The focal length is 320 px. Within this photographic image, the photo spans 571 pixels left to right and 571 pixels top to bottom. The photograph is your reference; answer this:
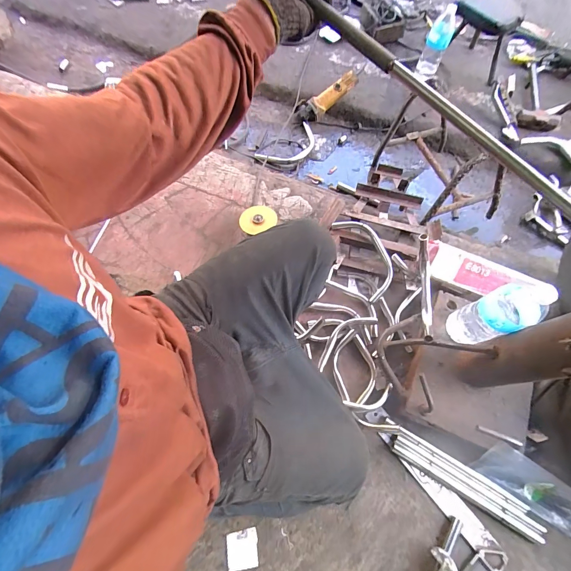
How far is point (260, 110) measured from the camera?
1275 mm

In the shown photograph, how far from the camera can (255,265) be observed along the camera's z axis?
53.9cm

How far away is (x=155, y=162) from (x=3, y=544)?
342mm

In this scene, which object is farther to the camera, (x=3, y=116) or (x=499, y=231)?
(x=499, y=231)

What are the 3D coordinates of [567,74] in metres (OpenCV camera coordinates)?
(1.164, -0.873, 1.262)

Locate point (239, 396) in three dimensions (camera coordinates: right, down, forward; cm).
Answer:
(-6.0, 14.5, 43.9)

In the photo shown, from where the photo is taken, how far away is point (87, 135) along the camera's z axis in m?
0.27

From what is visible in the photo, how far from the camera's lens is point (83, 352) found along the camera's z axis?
162mm

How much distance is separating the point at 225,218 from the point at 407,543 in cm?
84.1

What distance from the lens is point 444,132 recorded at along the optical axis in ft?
3.85

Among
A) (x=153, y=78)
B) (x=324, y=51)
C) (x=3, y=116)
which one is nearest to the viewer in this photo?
(x=3, y=116)

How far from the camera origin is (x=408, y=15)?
4.754 feet

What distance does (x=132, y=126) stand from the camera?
12.11 inches

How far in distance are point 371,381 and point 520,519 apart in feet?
1.20

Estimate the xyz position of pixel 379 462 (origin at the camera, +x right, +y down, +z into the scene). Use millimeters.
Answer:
(199, 371, 700)

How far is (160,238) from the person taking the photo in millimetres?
891

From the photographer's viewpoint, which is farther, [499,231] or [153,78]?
[499,231]

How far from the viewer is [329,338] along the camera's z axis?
0.78 metres

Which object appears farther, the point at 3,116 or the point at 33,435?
the point at 3,116

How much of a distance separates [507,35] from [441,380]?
1505mm

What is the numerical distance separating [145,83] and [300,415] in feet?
1.71

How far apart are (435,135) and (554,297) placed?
2.953 ft

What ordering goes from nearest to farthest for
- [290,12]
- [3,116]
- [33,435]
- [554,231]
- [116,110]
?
1. [33,435]
2. [3,116]
3. [116,110]
4. [290,12]
5. [554,231]
